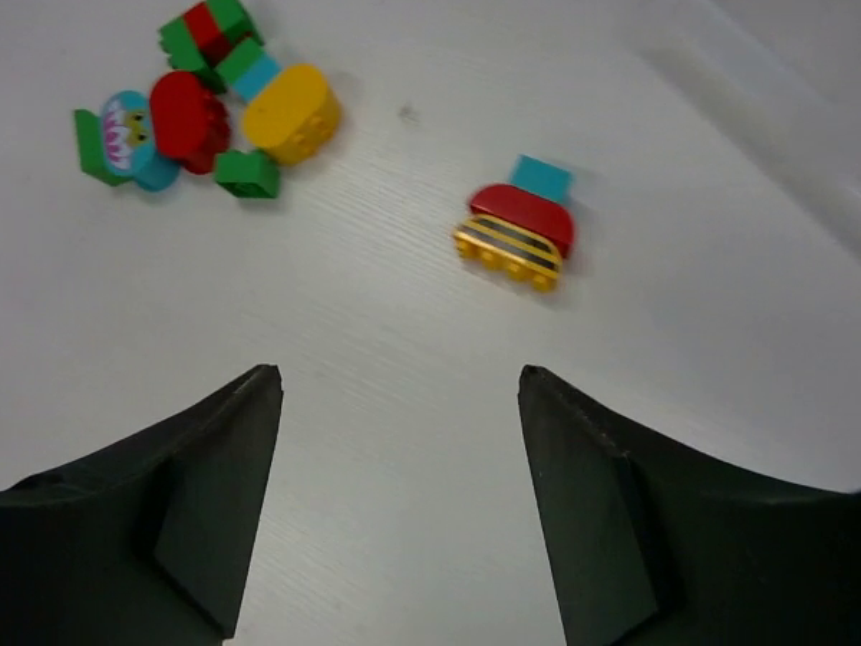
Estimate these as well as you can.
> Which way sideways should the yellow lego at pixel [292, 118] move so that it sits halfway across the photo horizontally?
right
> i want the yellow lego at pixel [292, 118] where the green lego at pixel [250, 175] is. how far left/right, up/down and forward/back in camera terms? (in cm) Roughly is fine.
left by 3, down by 4 and forward by 0
